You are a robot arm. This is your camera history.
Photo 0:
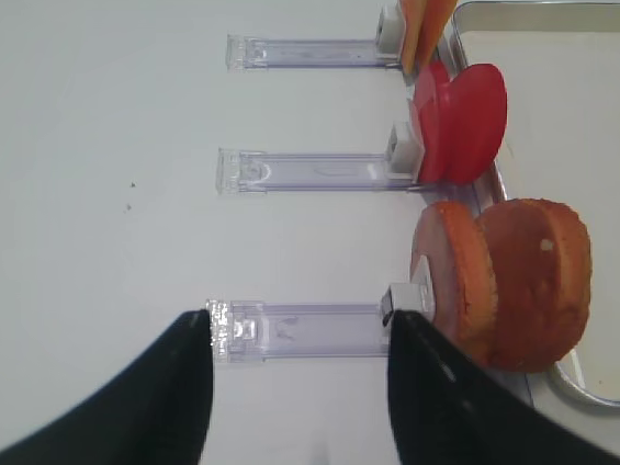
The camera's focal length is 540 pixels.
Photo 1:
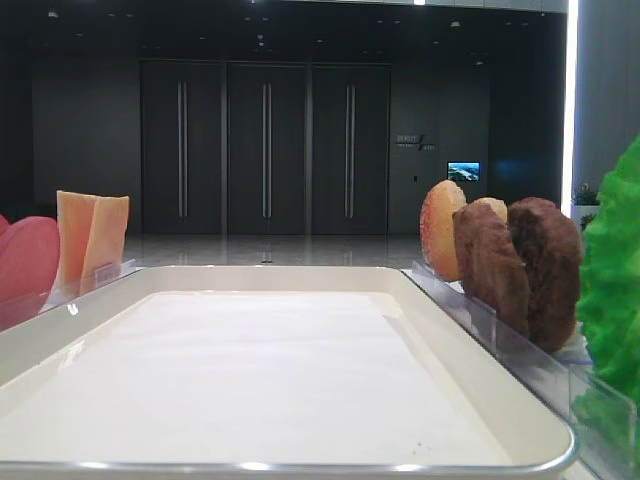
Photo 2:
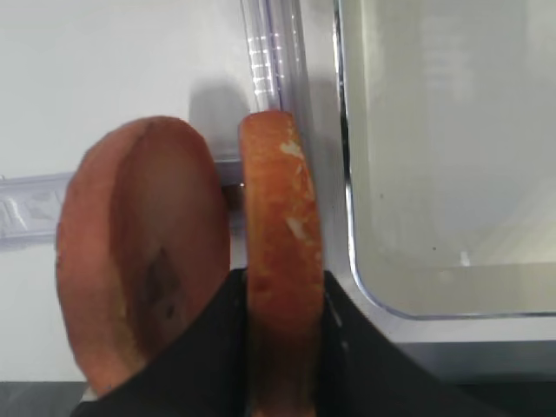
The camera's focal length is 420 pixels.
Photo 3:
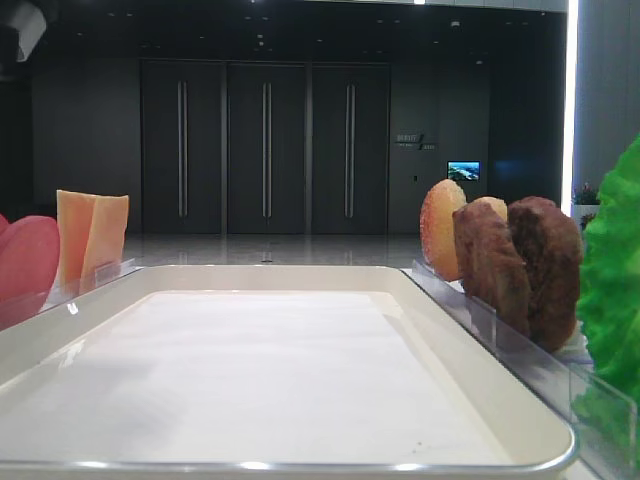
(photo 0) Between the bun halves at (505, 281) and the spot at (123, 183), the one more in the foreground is the bun halves at (505, 281).
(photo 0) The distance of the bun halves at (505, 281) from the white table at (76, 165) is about 307 mm.
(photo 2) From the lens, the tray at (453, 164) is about 175 mm away.
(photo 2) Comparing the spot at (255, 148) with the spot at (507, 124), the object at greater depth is the spot at (507, 124).
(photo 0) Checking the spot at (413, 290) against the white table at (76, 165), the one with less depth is the spot at (413, 290).
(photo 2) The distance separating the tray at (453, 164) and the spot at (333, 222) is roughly 55 mm.
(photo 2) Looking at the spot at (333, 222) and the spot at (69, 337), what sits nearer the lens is the spot at (69, 337).
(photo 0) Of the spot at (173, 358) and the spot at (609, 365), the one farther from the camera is the spot at (609, 365).
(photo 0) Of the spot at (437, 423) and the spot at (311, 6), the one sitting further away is the spot at (311, 6).
